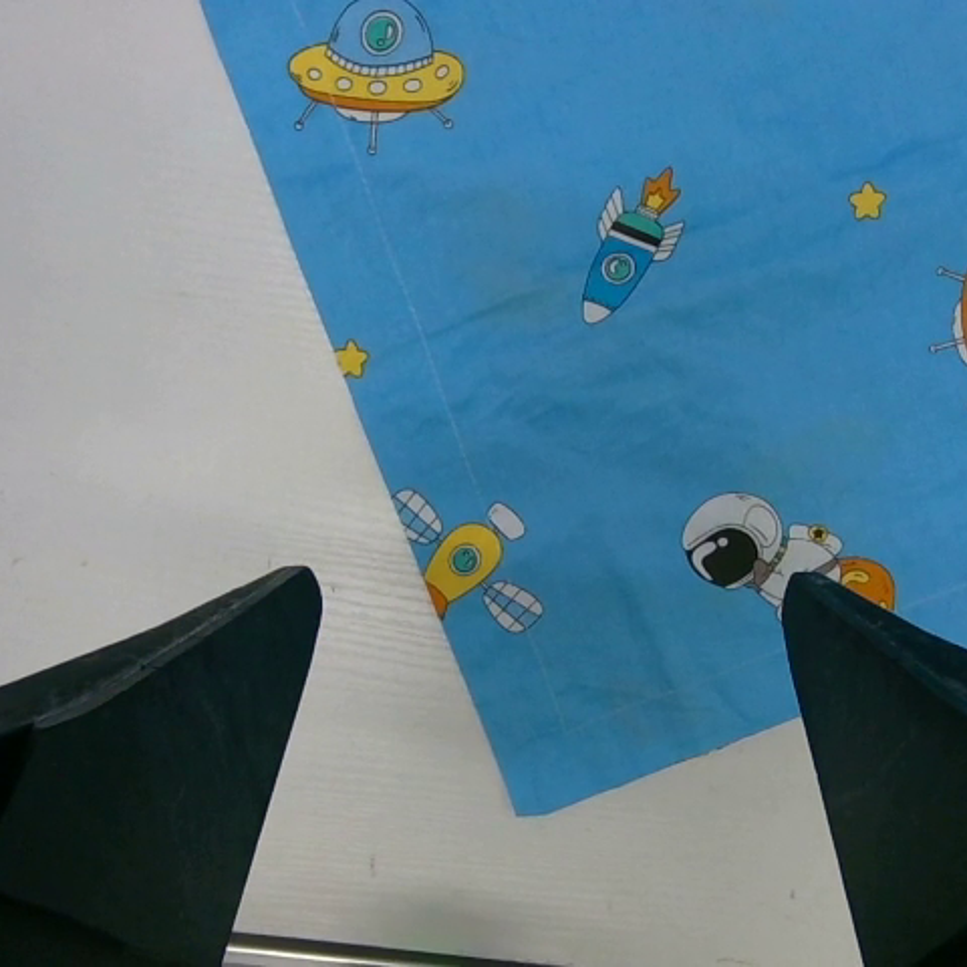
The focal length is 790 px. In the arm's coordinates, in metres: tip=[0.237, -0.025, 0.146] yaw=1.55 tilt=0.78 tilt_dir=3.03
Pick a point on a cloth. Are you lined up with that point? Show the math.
Cloth: pixel (639, 272)
Going straight down, the gripper lands at: (535, 505)
Offset right in the picture ≈ 0.036 m
Offset up in the picture ≈ 0.081 m
Picture right, in the arm's axes = (cos(yaw), sin(yaw)) = (cos(1.55), sin(1.55)) = (0.021, 1.000)
Picture up, in the arm's axes = (-sin(yaw), cos(yaw)) = (-1.000, 0.021)
Move = offset right · picture right + offset up · picture up = 0.036 · (0.021, 1.000) + 0.081 · (-1.000, 0.021) = (-0.080, 0.038) m
Target = tip + move = (0.237, -0.025) + (-0.080, 0.038) = (0.157, 0.013) m
Distance to move = √((-0.080)² + 0.038²) = 0.089 m
Lined up (within 0.02 m)? 0.089 ≥ 0.02, so no
